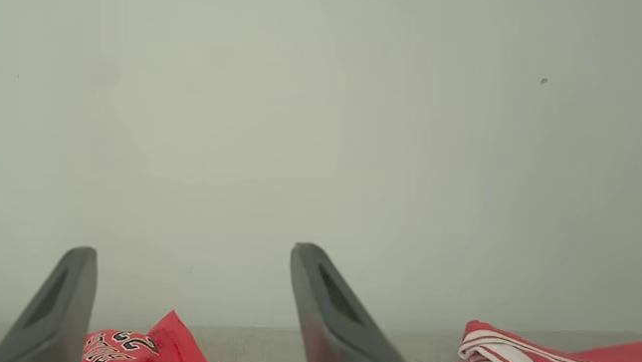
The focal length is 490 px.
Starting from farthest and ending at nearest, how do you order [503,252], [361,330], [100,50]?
[503,252] > [100,50] > [361,330]

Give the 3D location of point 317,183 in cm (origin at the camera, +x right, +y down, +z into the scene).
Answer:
(-0.5, 0.3, 55.8)

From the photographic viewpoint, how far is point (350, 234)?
1.866 feet

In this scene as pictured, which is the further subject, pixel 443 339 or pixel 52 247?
pixel 52 247

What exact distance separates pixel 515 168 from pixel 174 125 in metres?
0.365

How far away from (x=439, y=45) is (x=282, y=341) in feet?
1.084

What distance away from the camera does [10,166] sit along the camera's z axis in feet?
1.781

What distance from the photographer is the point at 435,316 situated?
0.589 meters

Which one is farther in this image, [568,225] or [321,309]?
[568,225]

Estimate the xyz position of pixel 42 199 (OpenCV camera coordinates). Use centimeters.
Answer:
(-34.4, 1.8, 55.2)

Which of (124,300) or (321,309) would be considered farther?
(124,300)

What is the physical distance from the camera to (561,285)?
23.03 inches

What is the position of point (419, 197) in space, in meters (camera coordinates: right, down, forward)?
(0.104, 0.020, 0.564)

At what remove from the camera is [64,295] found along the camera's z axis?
0.082m

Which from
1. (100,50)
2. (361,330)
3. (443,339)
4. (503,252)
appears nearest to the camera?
(361,330)

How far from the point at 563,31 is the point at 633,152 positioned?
0.462 ft

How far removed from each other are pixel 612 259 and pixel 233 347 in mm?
422

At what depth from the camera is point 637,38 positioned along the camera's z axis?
54.0 cm

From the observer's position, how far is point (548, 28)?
537mm

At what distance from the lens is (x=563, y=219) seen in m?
0.571

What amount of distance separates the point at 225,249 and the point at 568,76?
0.392m

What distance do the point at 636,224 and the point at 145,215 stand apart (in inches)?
20.92

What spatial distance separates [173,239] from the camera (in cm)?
56.6
